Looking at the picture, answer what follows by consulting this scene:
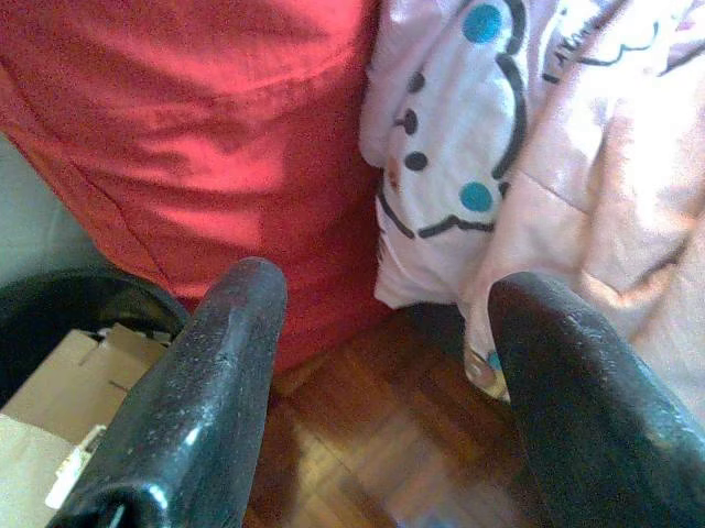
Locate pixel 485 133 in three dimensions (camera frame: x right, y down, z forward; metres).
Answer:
(0.100, -0.098, 0.340)

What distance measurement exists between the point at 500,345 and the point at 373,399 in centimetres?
57.6

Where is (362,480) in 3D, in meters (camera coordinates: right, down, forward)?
(0.012, 0.293, 0.593)

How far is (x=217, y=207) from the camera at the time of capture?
1.217 ft

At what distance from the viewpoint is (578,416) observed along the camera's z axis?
0.066 metres

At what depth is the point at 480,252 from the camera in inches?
15.16

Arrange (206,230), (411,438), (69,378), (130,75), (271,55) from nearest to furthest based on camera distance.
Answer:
1. (130,75)
2. (271,55)
3. (206,230)
4. (69,378)
5. (411,438)

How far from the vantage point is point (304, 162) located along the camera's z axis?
412 mm

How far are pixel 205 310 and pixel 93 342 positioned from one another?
462 mm

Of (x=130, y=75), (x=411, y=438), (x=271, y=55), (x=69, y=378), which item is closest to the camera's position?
(x=130, y=75)

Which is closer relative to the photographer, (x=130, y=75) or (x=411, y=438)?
(x=130, y=75)

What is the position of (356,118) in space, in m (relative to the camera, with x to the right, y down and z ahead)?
(0.002, -0.140, 0.434)

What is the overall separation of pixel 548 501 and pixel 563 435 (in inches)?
0.52

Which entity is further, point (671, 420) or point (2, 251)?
point (2, 251)

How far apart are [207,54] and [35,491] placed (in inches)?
18.44

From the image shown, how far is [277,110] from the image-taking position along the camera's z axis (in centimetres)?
33.9

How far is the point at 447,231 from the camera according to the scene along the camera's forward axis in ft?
1.285

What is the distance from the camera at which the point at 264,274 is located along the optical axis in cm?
9.4

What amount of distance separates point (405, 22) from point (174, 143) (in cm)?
19.7

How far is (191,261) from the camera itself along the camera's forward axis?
0.406 meters

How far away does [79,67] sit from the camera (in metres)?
0.229

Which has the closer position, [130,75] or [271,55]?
[130,75]

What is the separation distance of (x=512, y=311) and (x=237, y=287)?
56mm
